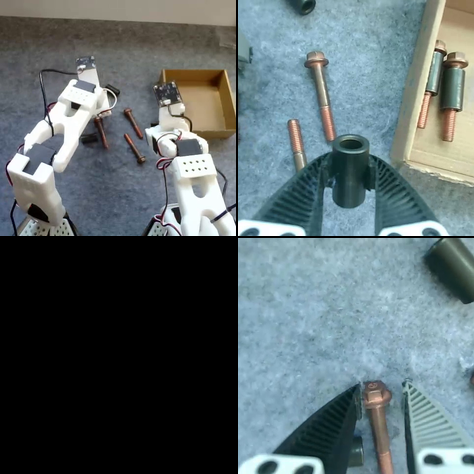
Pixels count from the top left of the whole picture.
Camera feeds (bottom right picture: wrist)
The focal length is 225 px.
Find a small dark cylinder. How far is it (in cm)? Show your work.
Location: (357, 455)
Edge pixels: (356, 436), (356, 466)
Span in pixels = 466 - 436 = 30 px
Real span ≈ 1.8 cm
Distance = focal length × real span / span in pixels = 225 × 1.8 / 30 = 13.5 cm
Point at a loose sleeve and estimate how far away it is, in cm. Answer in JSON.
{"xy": [459, 269], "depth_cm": 11.2}
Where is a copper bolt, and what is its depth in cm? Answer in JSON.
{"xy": [376, 394], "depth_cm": 12.9}
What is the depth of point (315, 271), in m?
0.12
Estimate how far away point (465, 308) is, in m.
0.13
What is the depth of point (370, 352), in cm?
13.4
